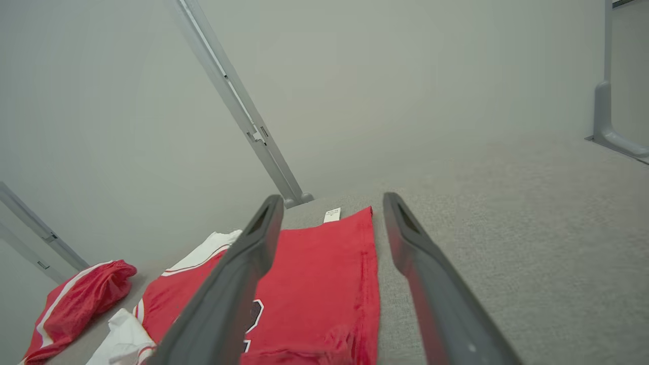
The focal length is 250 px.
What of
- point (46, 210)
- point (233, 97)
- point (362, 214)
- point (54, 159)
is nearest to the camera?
point (362, 214)

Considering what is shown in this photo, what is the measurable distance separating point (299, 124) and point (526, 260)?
654 millimetres

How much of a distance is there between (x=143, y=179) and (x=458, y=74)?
108.1cm

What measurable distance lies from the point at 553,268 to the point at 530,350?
0.078 metres

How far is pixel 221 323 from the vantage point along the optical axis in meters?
0.060

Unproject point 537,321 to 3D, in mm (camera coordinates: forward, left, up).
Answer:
(185, -164, -107)

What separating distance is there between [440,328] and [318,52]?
0.728 metres

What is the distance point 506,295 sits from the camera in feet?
0.688

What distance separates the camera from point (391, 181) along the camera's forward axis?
45.3cm

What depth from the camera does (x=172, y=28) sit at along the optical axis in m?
0.671

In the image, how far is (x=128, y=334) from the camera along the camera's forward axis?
13.65 inches

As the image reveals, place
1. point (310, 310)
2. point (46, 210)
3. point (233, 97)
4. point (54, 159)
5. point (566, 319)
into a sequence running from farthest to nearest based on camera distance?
point (46, 210) > point (54, 159) > point (233, 97) > point (310, 310) > point (566, 319)

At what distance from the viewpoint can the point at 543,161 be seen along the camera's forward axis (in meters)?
0.334

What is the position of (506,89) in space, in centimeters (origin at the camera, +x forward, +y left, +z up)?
(68.3, -50.7, 25.6)

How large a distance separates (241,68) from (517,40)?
744mm

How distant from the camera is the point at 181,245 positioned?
1.028m

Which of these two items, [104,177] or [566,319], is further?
[104,177]

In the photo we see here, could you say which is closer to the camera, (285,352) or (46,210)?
(285,352)

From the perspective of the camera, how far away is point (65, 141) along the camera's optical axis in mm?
841

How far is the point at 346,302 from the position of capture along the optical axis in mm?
263

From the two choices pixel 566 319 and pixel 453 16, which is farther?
pixel 453 16

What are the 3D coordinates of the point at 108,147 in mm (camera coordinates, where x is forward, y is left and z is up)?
(844, 749, 119)

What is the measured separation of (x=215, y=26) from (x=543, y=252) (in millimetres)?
818
